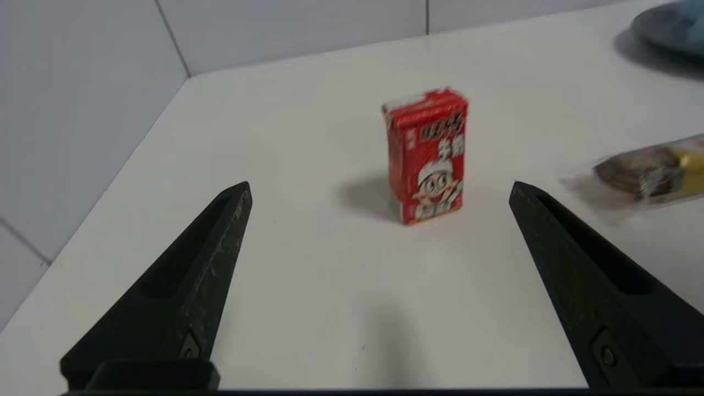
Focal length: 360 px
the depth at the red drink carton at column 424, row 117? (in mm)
211 mm.
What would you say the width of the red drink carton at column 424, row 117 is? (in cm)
4.9 cm.
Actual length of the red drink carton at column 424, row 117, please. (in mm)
88 mm.
